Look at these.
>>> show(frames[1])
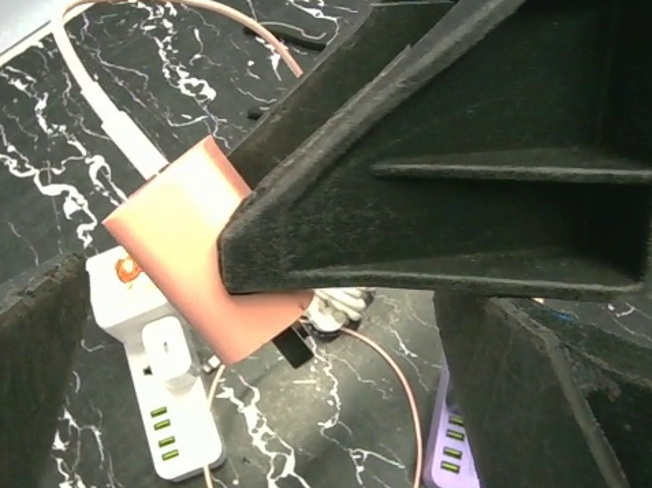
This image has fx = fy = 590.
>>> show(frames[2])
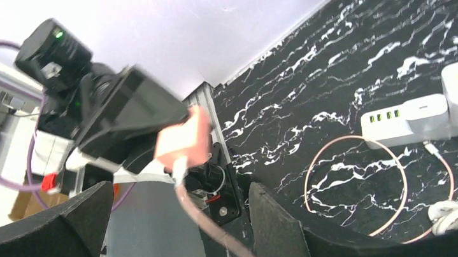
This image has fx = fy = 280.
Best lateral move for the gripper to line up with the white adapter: right.
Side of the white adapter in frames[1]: left.
